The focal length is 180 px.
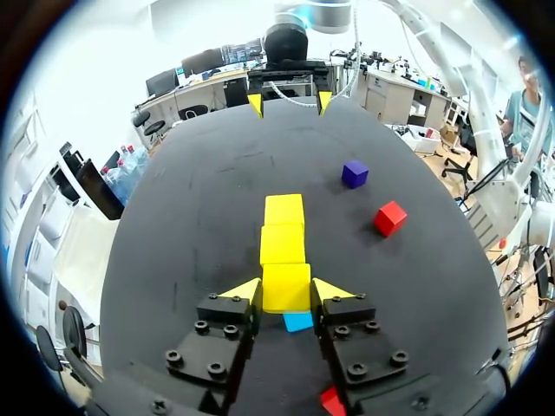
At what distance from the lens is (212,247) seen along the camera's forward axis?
227mm

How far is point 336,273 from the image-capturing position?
7.71 inches

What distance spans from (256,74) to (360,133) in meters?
0.28

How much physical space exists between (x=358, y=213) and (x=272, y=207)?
0.500ft

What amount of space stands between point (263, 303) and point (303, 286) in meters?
0.03

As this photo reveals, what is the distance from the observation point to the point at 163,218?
26.4cm

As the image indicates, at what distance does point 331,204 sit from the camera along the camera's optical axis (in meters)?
0.26

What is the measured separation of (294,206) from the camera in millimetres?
144

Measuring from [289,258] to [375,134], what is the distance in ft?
1.39

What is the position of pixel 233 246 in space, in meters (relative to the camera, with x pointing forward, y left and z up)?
(0.226, 0.068, -0.045)

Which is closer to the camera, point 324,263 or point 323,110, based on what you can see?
point 324,263

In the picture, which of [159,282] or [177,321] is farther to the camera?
[159,282]

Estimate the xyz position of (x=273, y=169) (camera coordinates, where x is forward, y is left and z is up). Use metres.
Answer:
(0.318, 0.022, 0.076)

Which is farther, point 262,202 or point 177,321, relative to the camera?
point 262,202

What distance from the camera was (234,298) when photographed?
0.08 m

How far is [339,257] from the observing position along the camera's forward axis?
0.21 metres

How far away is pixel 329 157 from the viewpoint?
334mm

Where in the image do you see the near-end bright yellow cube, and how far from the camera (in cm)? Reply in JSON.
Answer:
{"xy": [287, 280], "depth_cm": 10.3}
